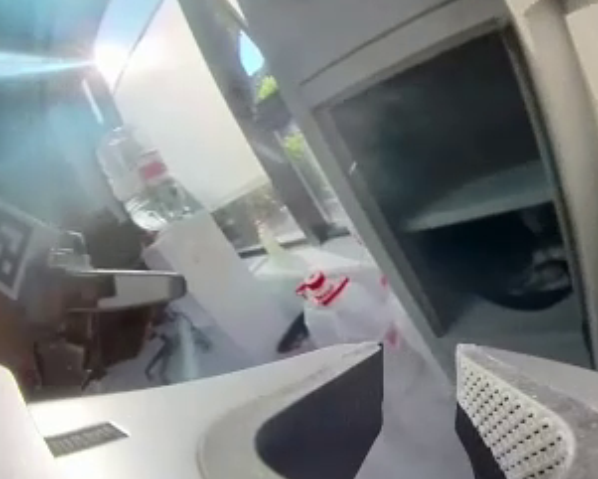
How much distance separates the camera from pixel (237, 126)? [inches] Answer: 63.4 in
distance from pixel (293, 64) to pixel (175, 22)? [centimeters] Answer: 166.3 cm
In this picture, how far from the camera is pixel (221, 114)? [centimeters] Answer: 164.7 cm
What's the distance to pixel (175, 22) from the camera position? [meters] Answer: 1.498 m
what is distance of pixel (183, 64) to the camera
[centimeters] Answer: 163.5 cm
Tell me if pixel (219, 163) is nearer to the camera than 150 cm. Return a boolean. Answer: false
